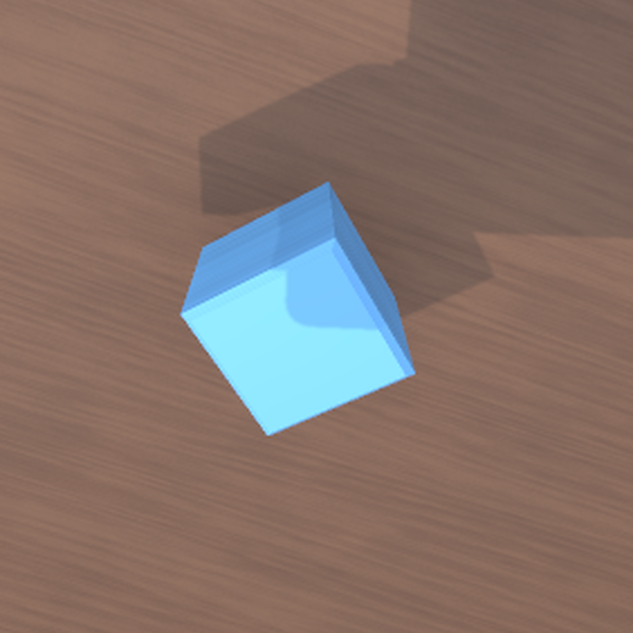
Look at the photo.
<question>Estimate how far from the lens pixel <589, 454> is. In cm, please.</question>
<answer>approx. 15.7 cm</answer>
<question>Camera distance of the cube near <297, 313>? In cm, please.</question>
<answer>approx. 10.3 cm</answer>
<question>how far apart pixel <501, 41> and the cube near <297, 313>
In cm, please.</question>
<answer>approx. 5.9 cm</answer>
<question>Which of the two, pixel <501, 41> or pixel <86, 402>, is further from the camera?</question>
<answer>pixel <86, 402></answer>
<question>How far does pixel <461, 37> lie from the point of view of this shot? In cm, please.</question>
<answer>approx. 10.8 cm</answer>
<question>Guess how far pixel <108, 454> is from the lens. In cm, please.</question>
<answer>approx. 15.6 cm</answer>
